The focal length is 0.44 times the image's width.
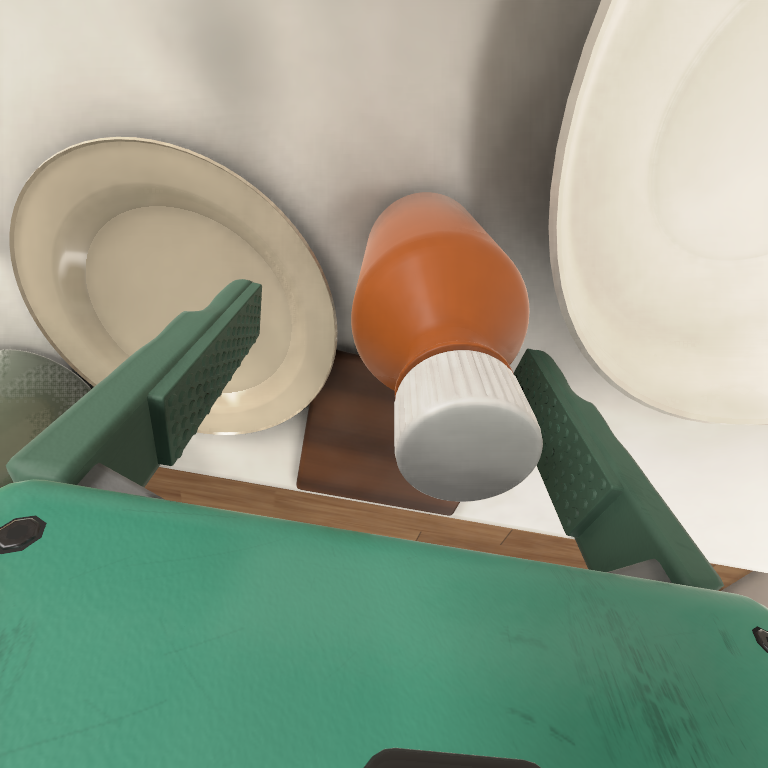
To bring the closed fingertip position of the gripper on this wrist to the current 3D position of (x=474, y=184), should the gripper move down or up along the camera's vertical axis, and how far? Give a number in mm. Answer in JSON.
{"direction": "up", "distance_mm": 68}

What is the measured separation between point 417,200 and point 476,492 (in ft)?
0.369

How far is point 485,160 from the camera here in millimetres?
148

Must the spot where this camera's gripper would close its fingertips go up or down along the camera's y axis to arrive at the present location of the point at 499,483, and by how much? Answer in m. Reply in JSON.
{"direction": "down", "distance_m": 0.035}

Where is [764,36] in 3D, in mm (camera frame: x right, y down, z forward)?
(127, -116, 120)

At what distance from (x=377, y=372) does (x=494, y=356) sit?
4.1cm

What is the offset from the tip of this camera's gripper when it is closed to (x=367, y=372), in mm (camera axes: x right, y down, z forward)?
(-13, 11, 55)

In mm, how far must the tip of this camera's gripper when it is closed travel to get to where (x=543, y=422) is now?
63

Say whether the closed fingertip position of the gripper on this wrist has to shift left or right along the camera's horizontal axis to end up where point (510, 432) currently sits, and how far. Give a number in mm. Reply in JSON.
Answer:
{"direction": "right", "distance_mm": 17}

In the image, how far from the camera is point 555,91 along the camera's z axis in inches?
5.32

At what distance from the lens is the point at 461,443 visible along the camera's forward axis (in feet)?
0.202

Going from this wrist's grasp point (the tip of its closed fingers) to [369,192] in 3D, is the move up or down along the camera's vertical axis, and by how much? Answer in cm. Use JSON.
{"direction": "up", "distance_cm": 6.6}

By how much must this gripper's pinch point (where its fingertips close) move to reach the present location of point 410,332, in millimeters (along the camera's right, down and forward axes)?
(2, 5, -59)

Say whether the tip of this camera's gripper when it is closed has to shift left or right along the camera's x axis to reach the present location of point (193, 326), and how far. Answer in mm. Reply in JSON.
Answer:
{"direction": "left", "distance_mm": 56}

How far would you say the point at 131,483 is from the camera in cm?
6.2

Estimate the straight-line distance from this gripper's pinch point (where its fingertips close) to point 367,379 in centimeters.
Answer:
6.1

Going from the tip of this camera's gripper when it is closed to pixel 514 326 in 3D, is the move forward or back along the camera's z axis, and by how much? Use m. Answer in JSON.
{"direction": "back", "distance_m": 0.052}

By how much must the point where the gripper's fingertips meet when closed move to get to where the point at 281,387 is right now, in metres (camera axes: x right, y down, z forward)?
(-0.061, 0.019, 0.058)

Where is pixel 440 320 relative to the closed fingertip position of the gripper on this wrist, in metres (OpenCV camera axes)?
(0.009, 0.002, -0.062)

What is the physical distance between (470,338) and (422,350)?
0.036 ft
